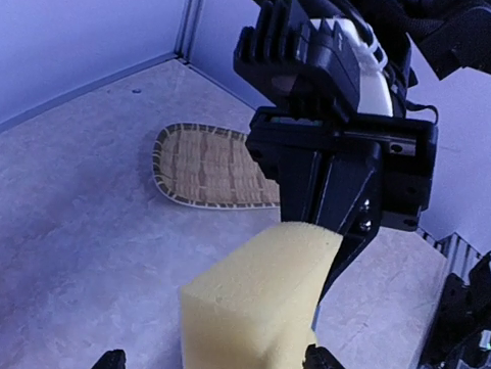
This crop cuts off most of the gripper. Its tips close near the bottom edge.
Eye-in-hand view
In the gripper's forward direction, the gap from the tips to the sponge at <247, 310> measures 0.010 m.
